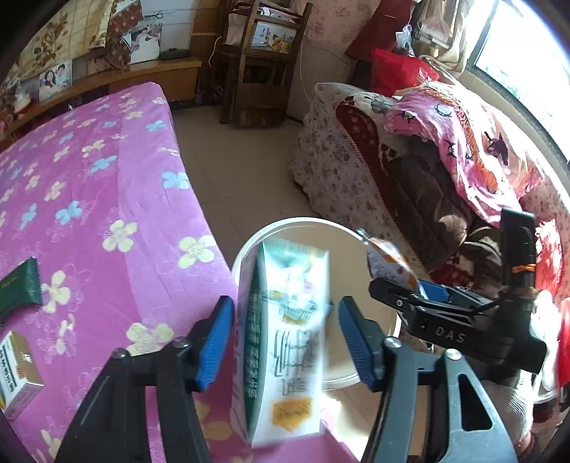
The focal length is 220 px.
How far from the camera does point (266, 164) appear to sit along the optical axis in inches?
40.13

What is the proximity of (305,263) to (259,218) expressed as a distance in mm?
721

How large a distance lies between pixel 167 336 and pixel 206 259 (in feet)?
0.243

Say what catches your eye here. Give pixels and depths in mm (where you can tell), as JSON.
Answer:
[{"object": "small box", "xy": [14, 370]}, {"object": "purple flowered cloth", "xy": [89, 199]}, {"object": "dark green packet", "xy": [21, 285]}, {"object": "covered sofa", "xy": [427, 171], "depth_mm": 407}, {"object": "white-and-green milk carton", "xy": [285, 342], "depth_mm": 88}, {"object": "round cream trash bin", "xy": [341, 228], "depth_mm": 367}]

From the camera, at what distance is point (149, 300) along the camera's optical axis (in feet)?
0.479

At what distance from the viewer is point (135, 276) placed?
15.2 cm

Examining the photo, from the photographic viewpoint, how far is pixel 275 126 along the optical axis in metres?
1.299

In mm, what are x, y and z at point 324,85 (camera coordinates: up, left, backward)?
(550, -139, -601)

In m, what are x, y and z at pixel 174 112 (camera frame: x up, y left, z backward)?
(0.909, 0.755, -1.157)

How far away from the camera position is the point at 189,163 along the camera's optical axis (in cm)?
89.6

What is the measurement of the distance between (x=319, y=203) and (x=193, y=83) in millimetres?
1043

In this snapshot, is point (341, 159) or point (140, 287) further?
point (341, 159)

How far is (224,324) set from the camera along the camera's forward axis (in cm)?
9.4

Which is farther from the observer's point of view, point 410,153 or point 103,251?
point 410,153

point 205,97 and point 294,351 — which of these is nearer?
point 294,351

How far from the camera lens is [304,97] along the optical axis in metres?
1.224

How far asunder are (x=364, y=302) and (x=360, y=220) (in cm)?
34.0

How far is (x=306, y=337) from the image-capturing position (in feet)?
0.301
